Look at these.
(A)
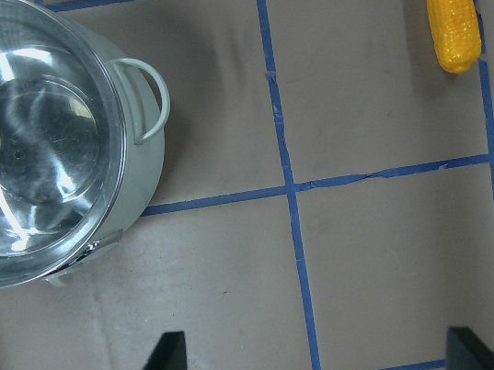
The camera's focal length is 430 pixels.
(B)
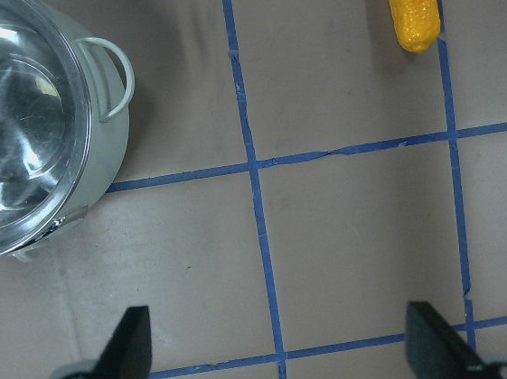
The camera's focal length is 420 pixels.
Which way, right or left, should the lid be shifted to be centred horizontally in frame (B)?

right

